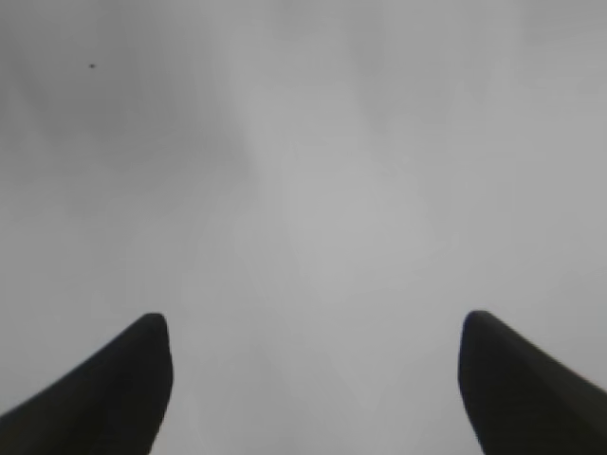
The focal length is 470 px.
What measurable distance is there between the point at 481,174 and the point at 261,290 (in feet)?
0.323

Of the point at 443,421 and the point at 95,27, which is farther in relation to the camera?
the point at 443,421

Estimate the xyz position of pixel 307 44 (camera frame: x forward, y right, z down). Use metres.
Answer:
(0.151, 0.001, -0.054)

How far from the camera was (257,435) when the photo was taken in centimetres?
24.0

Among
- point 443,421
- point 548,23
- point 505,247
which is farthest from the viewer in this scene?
point 443,421

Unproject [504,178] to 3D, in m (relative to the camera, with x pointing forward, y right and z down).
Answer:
(0.169, 0.072, -0.012)

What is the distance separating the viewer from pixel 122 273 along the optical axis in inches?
7.72

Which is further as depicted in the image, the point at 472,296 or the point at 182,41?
the point at 472,296

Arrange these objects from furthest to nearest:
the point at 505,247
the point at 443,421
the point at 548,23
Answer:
the point at 443,421
the point at 505,247
the point at 548,23

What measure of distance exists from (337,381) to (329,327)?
0.033m

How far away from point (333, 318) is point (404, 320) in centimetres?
3.1

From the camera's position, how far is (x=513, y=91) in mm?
155

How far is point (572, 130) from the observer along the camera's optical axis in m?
0.160

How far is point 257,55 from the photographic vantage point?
0.153m

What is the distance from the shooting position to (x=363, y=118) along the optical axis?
161 mm

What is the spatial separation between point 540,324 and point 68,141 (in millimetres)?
201

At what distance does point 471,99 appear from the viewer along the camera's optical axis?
15.7cm

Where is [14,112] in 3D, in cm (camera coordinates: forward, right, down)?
(16.6, -10.2, -3.5)

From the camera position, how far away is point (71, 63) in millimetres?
157

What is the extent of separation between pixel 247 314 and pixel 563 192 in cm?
13.4

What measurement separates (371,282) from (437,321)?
35 millimetres

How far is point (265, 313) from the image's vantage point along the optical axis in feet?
0.666

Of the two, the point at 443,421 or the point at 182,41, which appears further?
the point at 443,421
